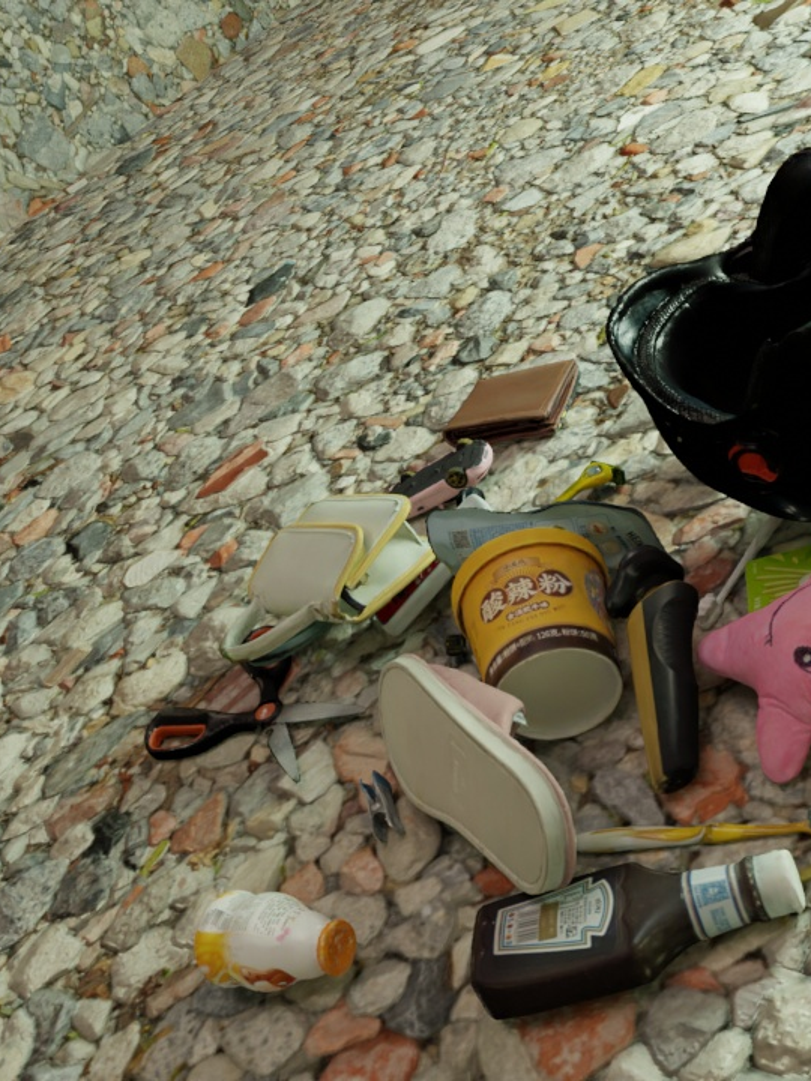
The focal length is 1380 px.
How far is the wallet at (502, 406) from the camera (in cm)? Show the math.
Opposite edges: (450, 419), (572, 397)
Real size across the line of sight ≈ 12.1 cm
Size in pixels = √((572 - 450)² + (419 - 397)²) = 124 px
Distance from the camera = focal length × real size / size in pixels = 1380 × 12.1 / 124 = 134.7 cm
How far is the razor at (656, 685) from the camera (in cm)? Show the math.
Opposite edges: (656, 547), (659, 792)
Real size across the line of sight ≈ 16.3 cm
Size in pixels = √((659 - 656)² + (792 - 547)²) = 245 px
Distance from the camera = focal length × real size / size in pixels = 1380 × 16.3 / 245 = 91.8 cm
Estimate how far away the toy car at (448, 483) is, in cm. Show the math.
Opposite edges: (397, 494), (489, 443)
Real size across the line of sight ≈ 9.7 cm
Size in pixels = √((489 - 397)² + (494 - 443)²) = 105 px
Distance from the camera = focal length × real size / size in pixels = 1380 × 9.7 / 105 = 127.5 cm
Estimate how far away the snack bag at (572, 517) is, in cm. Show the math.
Opposite edges: (426, 533), (658, 538)
Real size across the line of sight ≈ 17.9 cm
Size in pixels = √((658 - 426)² + (538 - 533)²) = 232 px
Distance from the camera = focal length × real size / size in pixels = 1380 × 17.9 / 232 = 106.5 cm
